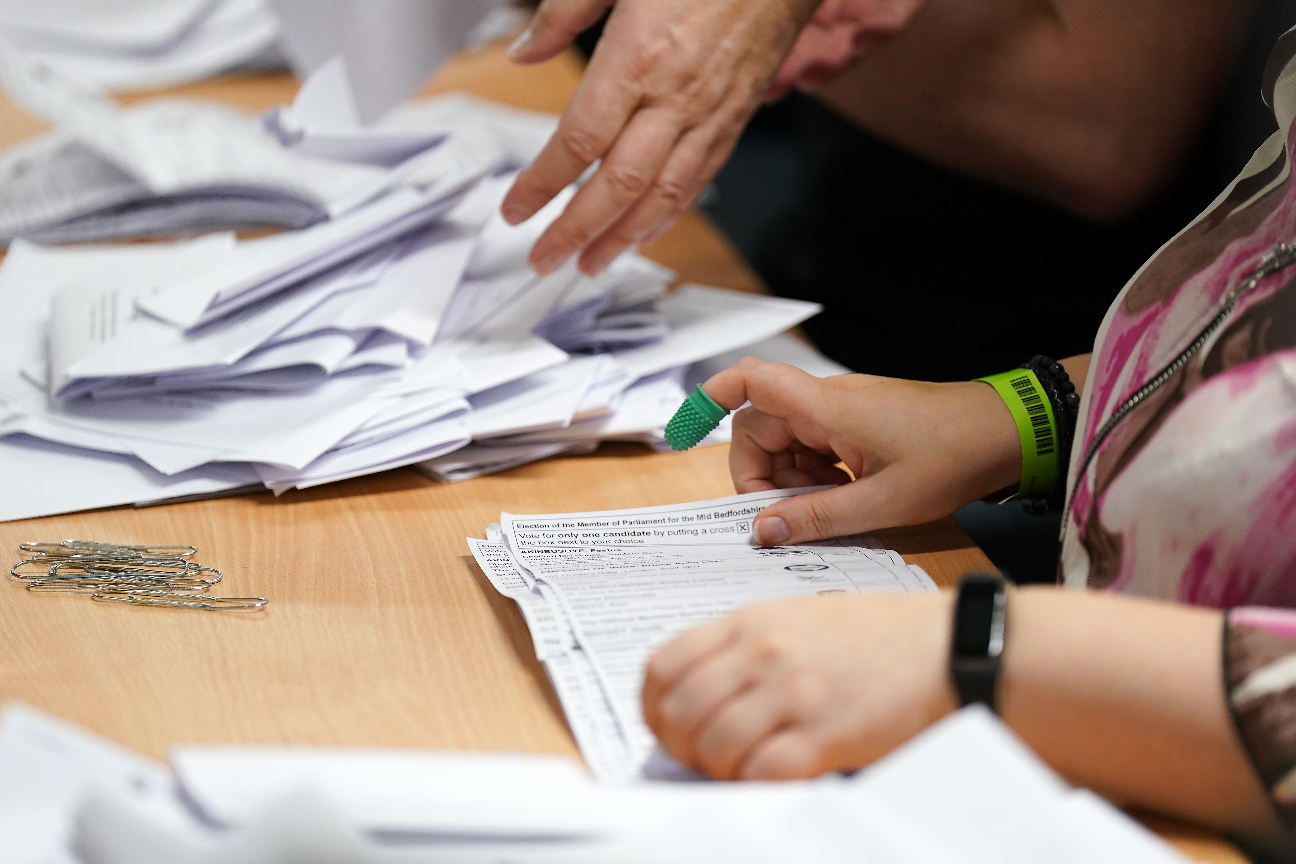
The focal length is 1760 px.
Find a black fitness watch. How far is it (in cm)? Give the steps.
Location: (979, 637)
Endpoints: (972, 704), (984, 573)
Apparent size = sqrt((984 - 972)^2 + (704 - 573)^2) = 132 px
Real size ≈ 4.4 cm
Distance from the camera = focal length * real size / apparent size = 1760 * 4.4 / 132 = 58.7 cm
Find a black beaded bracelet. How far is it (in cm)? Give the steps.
Location: (1065, 429)
Endpoints: (1052, 512), (1056, 362)
Apparent size = sqrt((1056 - 1052)^2 + (512 - 362)^2) = 150 px
Real size ≈ 6.6 cm
Distance from the camera = focal length * real size / apparent size = 1760 * 6.6 / 150 = 77.4 cm
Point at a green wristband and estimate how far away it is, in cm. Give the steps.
Location: (1030, 429)
Endpoints: (1016, 369), (1045, 491)
Apparent size = sqrt((1045 - 1016)^2 + (491 - 369)^2) = 125 px
Real size ≈ 5.4 cm
Distance from the camera = focal length * real size / apparent size = 1760 * 5.4 / 125 = 76.0 cm
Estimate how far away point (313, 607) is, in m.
0.724
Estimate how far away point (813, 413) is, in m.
0.758
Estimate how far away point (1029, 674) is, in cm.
59.5
